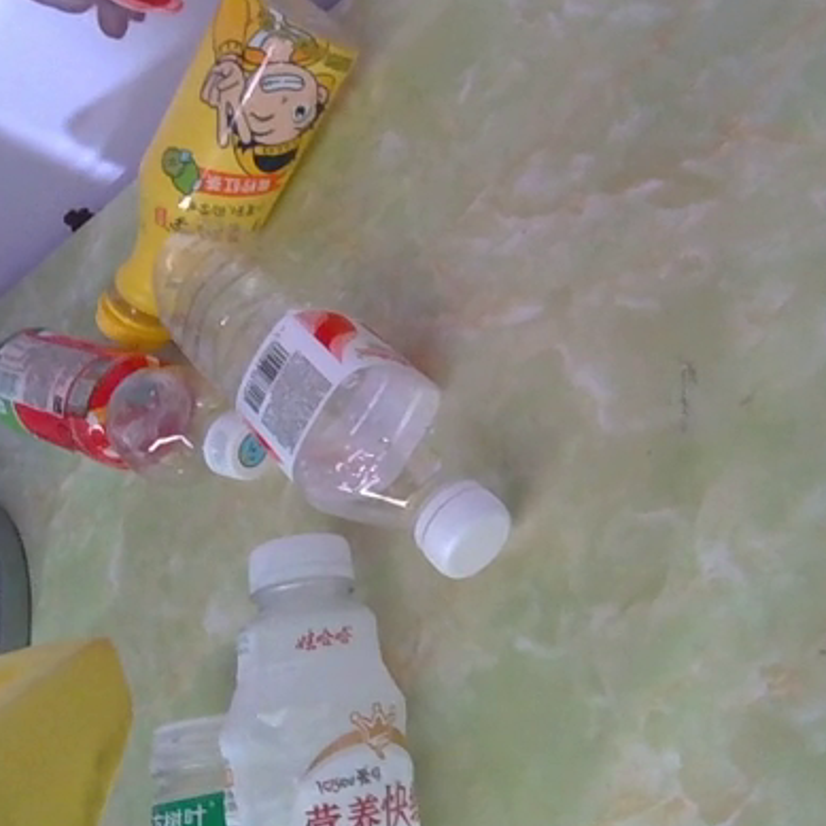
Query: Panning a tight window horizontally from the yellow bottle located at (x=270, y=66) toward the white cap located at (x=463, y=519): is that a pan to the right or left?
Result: Right.
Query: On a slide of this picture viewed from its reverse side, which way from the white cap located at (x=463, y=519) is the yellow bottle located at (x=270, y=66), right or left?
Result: Right.
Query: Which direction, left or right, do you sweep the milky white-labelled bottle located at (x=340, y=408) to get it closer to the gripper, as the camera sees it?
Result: Right.
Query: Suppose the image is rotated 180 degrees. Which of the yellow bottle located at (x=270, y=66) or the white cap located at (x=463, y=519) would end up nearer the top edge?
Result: The white cap.
